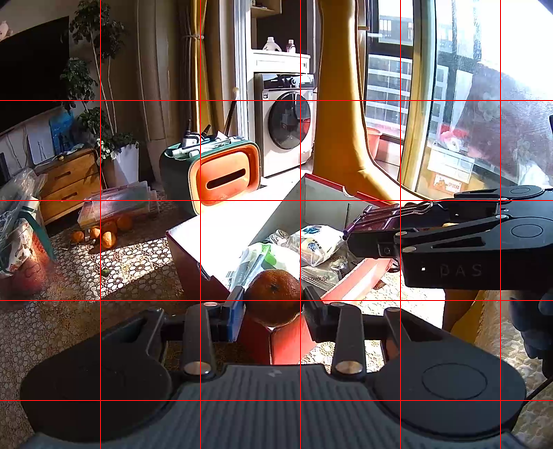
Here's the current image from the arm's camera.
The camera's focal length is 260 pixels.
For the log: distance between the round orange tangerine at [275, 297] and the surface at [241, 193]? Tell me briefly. That's roughly 0.46 m.
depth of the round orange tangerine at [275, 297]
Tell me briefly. Around 0.13 m.
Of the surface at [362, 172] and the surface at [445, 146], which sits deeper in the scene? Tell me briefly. It's the surface at [445, 146].
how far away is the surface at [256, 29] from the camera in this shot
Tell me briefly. 1.89 m, roughly.
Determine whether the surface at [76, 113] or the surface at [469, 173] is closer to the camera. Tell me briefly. The surface at [76, 113] is the nearer one.
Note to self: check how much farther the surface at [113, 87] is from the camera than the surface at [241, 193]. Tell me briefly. Looks like 0.73 m.
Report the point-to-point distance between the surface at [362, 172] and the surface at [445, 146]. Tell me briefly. ~1.65 m
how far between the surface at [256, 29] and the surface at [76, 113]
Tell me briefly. They're about 1.74 m apart.
